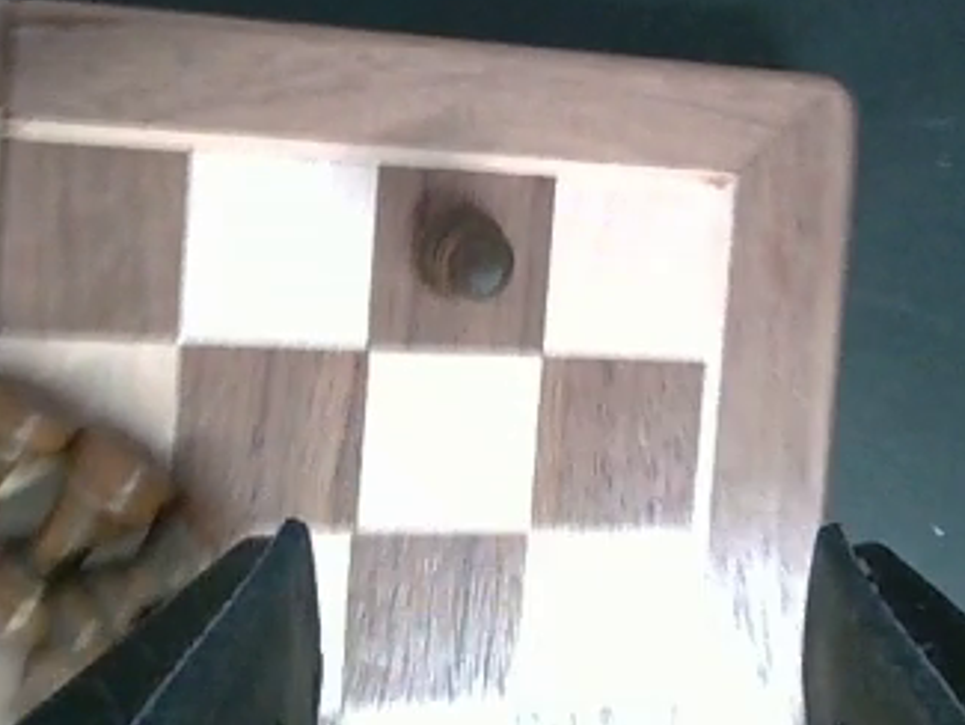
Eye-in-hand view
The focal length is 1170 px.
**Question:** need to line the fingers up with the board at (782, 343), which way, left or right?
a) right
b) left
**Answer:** a

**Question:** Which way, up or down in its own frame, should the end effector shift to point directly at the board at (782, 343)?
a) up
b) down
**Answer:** b

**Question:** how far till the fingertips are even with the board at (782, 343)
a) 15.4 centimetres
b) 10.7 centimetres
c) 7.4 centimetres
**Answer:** b

